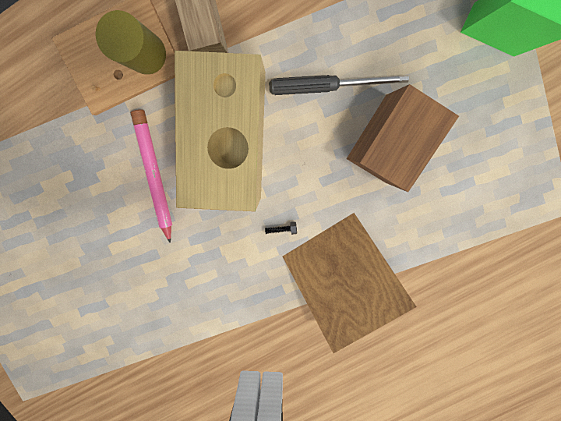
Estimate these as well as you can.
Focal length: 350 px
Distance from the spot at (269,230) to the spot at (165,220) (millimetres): 114
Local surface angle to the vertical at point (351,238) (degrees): 57
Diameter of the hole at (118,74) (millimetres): 10
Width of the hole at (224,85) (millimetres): 19
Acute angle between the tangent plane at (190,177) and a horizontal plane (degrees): 0
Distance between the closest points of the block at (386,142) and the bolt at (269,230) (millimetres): 87
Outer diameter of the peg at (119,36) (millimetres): 41
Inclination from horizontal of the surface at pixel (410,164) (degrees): 0
